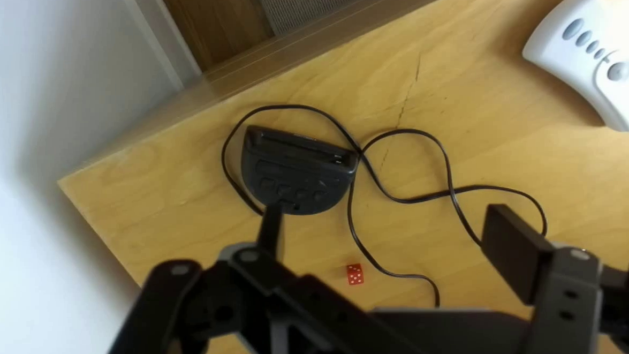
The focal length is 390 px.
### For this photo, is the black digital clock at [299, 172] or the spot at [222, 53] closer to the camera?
Checking the black digital clock at [299, 172] against the spot at [222, 53], the one with less depth is the black digital clock at [299, 172].

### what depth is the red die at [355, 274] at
The distance from the camera to the red die at [355, 274] is 402 millimetres.

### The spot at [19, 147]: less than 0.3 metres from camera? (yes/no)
no

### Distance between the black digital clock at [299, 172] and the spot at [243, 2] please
distance from the black digital clock at [299, 172] to the spot at [243, 2] is roughly 839 millimetres

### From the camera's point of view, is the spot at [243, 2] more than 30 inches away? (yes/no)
yes

